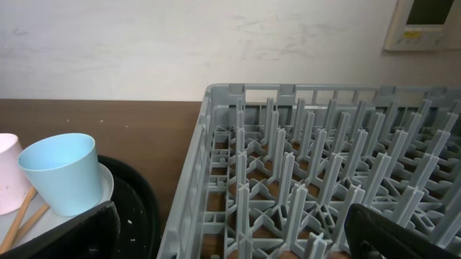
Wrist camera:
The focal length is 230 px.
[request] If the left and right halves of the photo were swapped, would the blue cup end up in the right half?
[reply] Yes
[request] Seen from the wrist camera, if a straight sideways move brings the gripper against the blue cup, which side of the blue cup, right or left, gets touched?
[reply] Right
